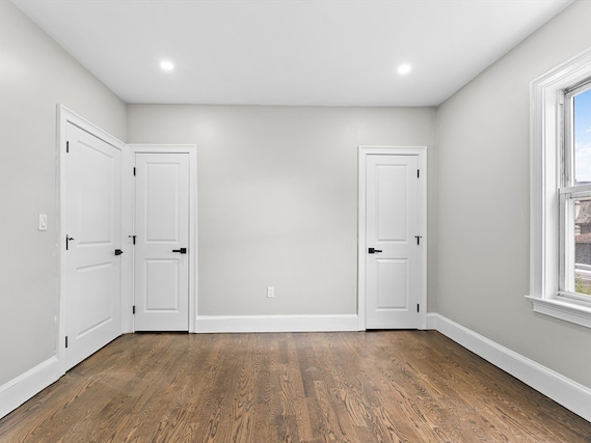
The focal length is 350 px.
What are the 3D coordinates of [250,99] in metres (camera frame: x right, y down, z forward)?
(-0.50, -1.36, 3.81)

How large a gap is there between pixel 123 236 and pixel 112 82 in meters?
1.58

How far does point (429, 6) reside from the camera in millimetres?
2293

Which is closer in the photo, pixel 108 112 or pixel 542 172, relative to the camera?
pixel 542 172

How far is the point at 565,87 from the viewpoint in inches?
97.1

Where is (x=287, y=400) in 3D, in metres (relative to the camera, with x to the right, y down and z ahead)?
(-0.06, 1.22, 2.35)

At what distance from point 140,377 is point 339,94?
3.26m

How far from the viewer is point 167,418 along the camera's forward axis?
2096 mm

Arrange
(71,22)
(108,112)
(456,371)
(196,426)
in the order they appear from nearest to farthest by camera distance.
(196,426) < (71,22) < (456,371) < (108,112)

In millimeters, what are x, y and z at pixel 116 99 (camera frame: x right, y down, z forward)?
(-1923, -1316, 3648)

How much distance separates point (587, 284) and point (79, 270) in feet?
12.5

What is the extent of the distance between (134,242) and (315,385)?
8.36ft

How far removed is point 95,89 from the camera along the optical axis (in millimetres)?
3199

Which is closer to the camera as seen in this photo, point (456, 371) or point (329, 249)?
point (456, 371)

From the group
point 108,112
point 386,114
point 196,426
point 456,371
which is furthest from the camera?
point 386,114

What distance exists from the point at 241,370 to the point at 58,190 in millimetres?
2044

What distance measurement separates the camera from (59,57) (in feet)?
8.76

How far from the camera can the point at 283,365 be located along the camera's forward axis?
2965 millimetres

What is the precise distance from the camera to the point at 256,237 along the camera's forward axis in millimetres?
3986

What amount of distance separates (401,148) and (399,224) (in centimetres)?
89

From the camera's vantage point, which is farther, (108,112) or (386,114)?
(386,114)

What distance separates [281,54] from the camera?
9.39 ft

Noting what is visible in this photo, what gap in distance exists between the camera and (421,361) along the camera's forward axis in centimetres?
310
